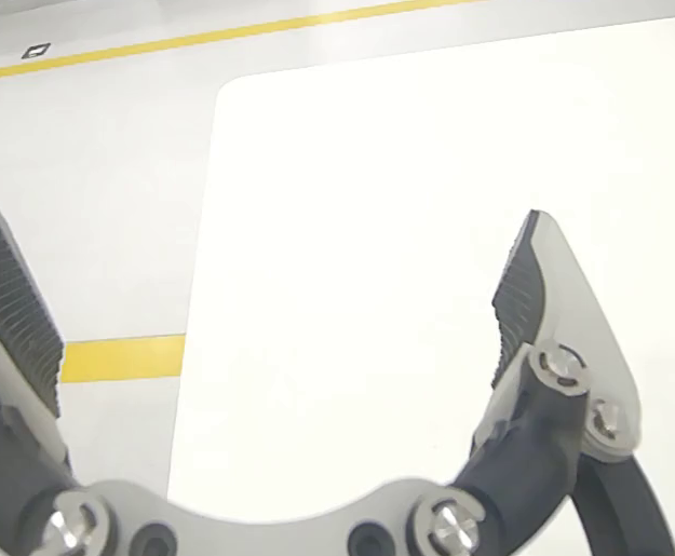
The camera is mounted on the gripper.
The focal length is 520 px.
How far back from the lens is point (311, 278)? Use centimetres. No need to be exact.
Approximately 35 centimetres.

depth from camera for point (334, 23)
Use centimetres. No need to be exact.
Point (334, 23) sits about 208 centimetres away.

Can you measure point (142, 89) to point (334, 23)? Use centimetres. No need to be exact.
Close to 86 centimetres.

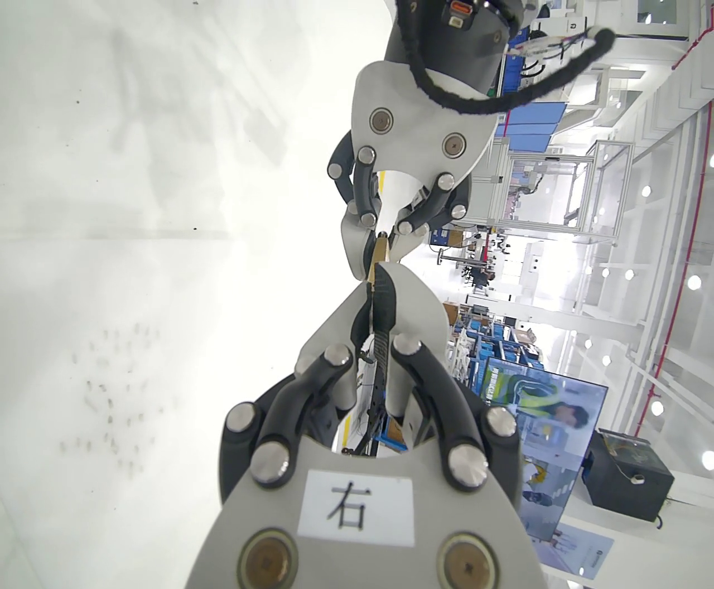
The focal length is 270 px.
How far back from the lens is point (609, 203)? Use centimetres. No need to be exact.
Approximately 271 centimetres.

depth from camera for point (535, 434)
Use centimetres. No need to be exact.
Point (535, 434) sits about 200 centimetres away.

Can you measure point (162, 117) to point (588, 201)? Use centimetres. No need to be exact.
Close to 352 centimetres.

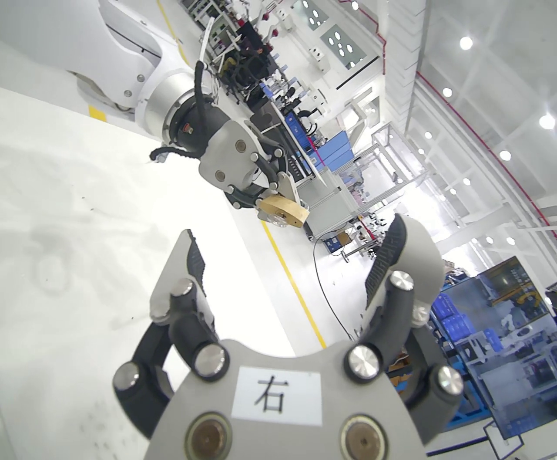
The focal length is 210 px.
How far back from the lens is point (442, 23)? Use centimetres. No need to be exact.
Approximately 338 centimetres.

depth from camera for the round silvery disc located at (280, 218)
Use centimetres. No need to be exact.
The round silvery disc located at (280, 218) sits about 22 centimetres away.

Can you measure the round silvery disc located at (280, 218) to point (115, 191)? Use centimetres. No need to be exact.
Close to 34 centimetres.

